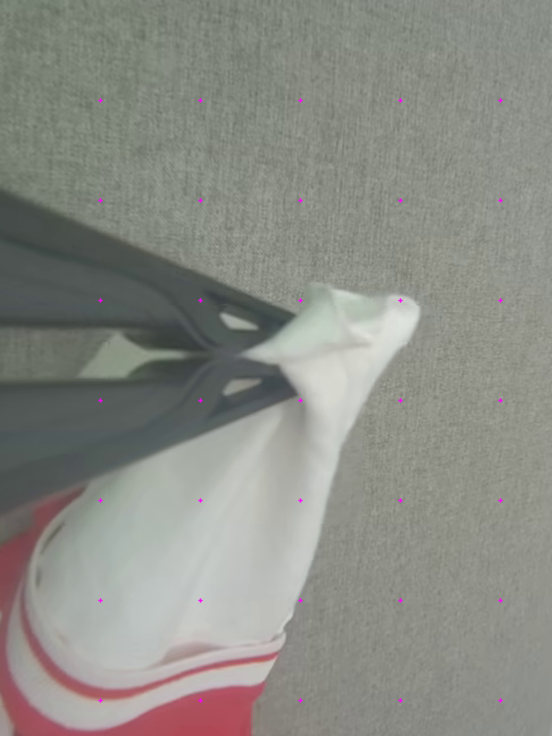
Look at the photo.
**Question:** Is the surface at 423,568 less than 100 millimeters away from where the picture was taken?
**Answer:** no

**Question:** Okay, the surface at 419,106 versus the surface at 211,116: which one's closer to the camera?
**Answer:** surface at 211,116

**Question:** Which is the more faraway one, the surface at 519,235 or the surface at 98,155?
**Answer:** surface at 519,235

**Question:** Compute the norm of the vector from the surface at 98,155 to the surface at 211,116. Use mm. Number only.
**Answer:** 37

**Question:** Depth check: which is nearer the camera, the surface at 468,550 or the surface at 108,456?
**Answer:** surface at 108,456

